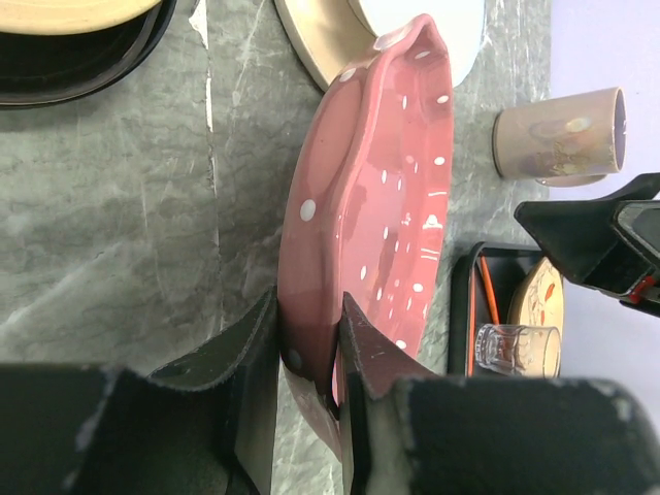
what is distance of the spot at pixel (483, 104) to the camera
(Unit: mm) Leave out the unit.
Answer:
437
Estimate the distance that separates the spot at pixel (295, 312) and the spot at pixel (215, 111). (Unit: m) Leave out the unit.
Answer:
0.123
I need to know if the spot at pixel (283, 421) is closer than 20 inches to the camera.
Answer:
yes
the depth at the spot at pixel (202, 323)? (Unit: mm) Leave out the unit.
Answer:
201
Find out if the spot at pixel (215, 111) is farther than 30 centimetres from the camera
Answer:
no
